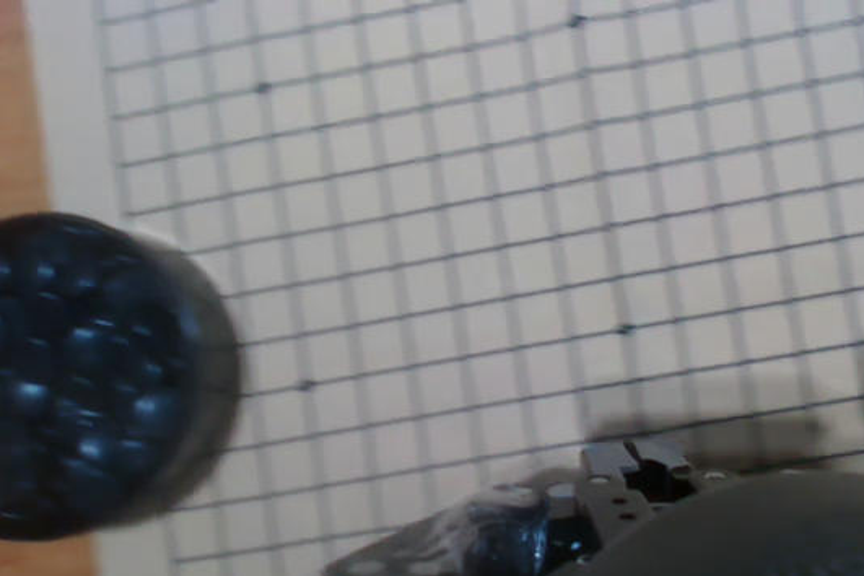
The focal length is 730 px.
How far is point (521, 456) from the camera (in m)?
0.320
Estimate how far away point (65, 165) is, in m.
0.339
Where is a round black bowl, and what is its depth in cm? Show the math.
Location: (108, 352)
Edges: (106, 226), (106, 526)
Apparent size = 526 - 226 = 300 px
Real size: about 11.8 cm
Depth = focal length * real size / apparent size = 730 * 11.8 / 300 = 28.7 cm
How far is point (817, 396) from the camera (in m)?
0.312
